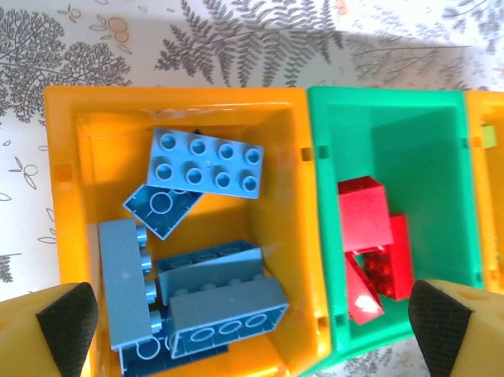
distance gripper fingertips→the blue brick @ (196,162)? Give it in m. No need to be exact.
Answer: 0.10 m
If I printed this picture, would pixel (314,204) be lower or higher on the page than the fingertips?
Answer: higher
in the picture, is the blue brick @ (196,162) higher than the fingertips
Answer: yes
